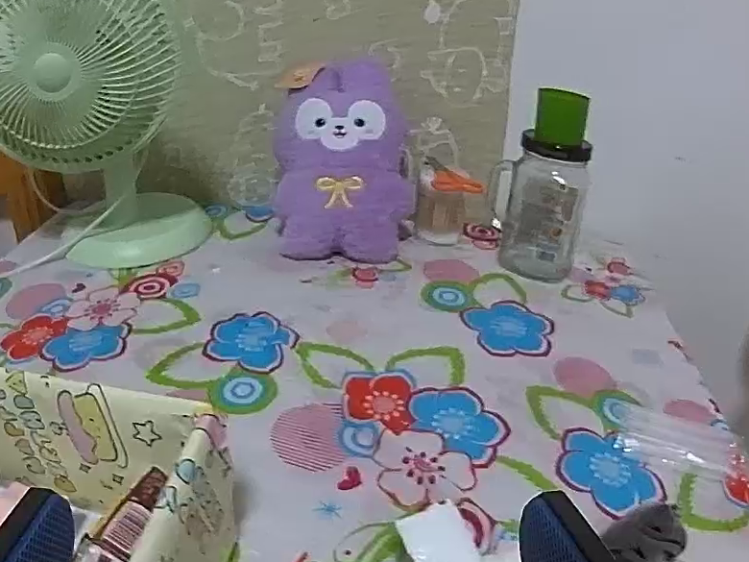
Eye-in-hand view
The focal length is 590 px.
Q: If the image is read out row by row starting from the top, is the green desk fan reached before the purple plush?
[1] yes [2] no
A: 1
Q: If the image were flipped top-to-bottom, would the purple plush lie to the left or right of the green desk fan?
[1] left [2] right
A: 2
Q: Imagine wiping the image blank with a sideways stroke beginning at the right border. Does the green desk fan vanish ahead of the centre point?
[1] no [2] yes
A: 1
